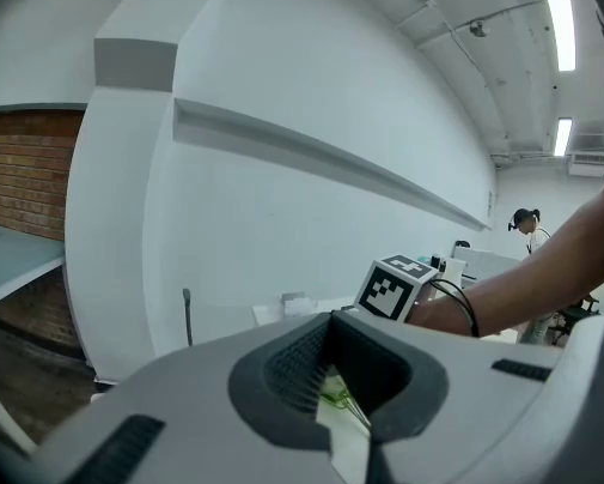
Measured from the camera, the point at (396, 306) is 16.6 cm away.
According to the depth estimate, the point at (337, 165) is 108.2 cm from the camera.
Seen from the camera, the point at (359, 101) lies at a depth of 91.0 cm.
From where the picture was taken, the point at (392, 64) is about 95.3 cm away.
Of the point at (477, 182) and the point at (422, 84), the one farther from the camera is the point at (477, 182).
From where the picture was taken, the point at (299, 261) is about 111.0 cm away.
